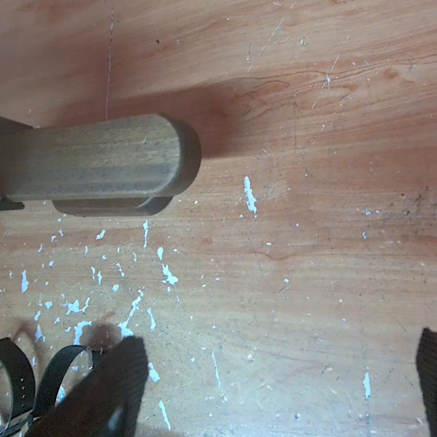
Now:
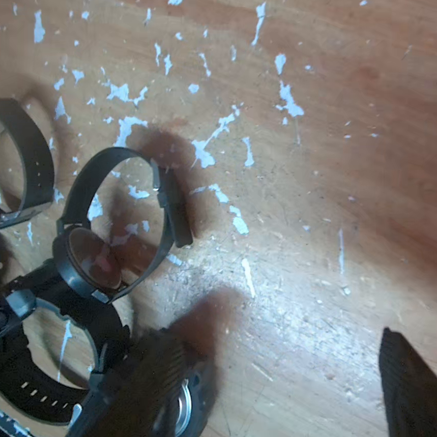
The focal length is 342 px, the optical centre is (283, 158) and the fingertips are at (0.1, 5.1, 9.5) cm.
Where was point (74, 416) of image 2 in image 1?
out of view
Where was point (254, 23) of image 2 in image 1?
[143, 234]
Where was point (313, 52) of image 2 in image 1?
[176, 240]
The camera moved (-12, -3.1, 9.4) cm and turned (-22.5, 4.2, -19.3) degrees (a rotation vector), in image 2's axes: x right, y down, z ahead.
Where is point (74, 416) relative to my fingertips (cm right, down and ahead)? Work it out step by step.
Same point in image 1: out of view, so can't triangulate
Depth ≈ 17.9 cm
Right of the camera ≈ -10.9 cm
Down from the camera ≈ 12.6 cm
Offset = (right, down, depth) − fingertips = (-10.9, 12.6, 17.9) − (0.1, 5.1, 9.5) = (-11.0, 7.5, 8.4) cm
Between the fingers? no
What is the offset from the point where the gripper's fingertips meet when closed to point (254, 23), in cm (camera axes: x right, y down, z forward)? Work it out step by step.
Same point in image 1: (143, 234)
Lens distortion: small
Without the rotation = (143, 234) rotated by (22.5, -4.2, 19.3) degrees = (115, 43)
Shift in x = 115 − 254 = -139 px
Pixels from centre = 115 − 283 = -168 px
Depth = (focal length × move right − pixels from centre × move ahead) / shift = (342 × (-12) − (-168) × 9.4) / (-139) = (-4104 − (-1579.2)) / (-139) = -2524.8 / (-139) = 18.2 cm
Right of the camera ≈ -1.6 cm
Down from the camera ≈ -6.7 cm
Offset = (right, down, depth) − fingertips = (-1.6, -6.7, 18.2) − (0.1, 5.1, 9.5) = (-1.7, -11.8, 8.7) cm
Between the fingers? no
